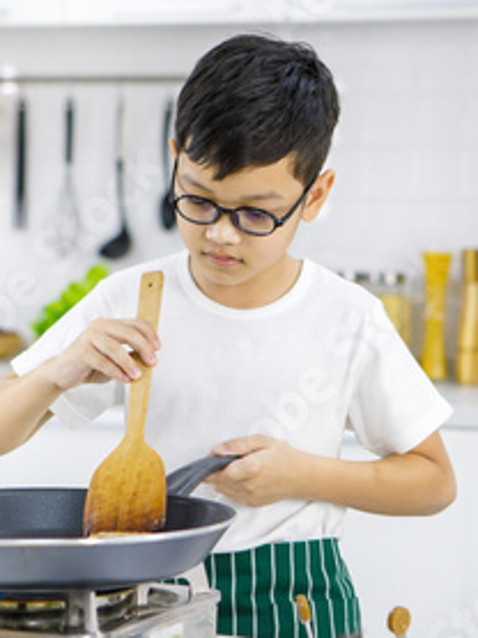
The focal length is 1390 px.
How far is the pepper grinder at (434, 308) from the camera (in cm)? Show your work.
Opposite edges: (437, 252), (434, 380)
Actual size ≈ 30.6 cm
Apparent size = √((437 - 434)² + (380 - 252)²) = 128 px
Depth = focal length · actual size / apparent size = 1390 · 30.6 / 128 = 332.3 cm
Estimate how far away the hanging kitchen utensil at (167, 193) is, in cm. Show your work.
Opposite edges: (167, 99), (169, 231)
Actual size ≈ 34.8 cm
Apparent size = √((169 - 167)² + (231 - 99)²) = 132 px
Depth = focal length · actual size / apparent size = 1390 · 34.8 / 132 = 366.5 cm
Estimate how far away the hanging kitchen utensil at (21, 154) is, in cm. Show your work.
Opposite edges: (20, 96), (20, 230)
Actual size ≈ 36.4 cm
Apparent size = 230 - 96 = 134 px
Depth = focal length · actual size / apparent size = 1390 · 36.4 / 134 = 377.6 cm
